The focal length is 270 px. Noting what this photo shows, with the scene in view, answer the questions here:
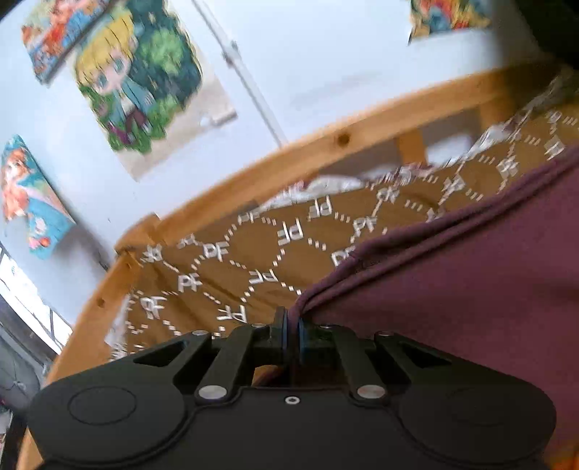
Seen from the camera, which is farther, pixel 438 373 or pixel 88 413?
pixel 438 373

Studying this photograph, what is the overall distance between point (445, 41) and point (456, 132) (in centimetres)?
19.4

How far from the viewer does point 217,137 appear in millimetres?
458

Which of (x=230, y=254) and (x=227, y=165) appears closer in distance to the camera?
(x=230, y=254)

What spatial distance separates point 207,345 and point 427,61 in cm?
56.0

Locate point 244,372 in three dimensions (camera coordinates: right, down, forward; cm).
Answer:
(-1.4, 3.6, 7.4)

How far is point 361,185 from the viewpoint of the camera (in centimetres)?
39.2

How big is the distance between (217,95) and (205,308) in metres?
0.363

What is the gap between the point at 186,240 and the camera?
1.213ft

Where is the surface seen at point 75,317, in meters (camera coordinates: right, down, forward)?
(-0.813, 0.252, 0.744)

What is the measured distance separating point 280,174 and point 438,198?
0.825 ft

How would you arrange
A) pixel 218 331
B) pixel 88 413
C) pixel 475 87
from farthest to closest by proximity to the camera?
pixel 475 87 > pixel 218 331 > pixel 88 413

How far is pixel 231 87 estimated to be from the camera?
1.332 ft

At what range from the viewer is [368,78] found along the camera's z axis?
0.401 meters

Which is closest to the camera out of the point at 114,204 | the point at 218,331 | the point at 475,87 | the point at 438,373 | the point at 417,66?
the point at 438,373

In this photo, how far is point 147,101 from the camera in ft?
1.310

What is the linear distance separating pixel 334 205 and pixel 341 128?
134mm

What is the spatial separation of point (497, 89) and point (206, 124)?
1.827ft

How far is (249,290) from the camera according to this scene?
309 mm

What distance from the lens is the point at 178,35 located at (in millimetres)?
336

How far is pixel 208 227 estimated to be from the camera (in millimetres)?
387

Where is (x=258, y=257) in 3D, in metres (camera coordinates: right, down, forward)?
(-0.043, 0.010, 0.333)

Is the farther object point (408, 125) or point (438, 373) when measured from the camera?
point (408, 125)
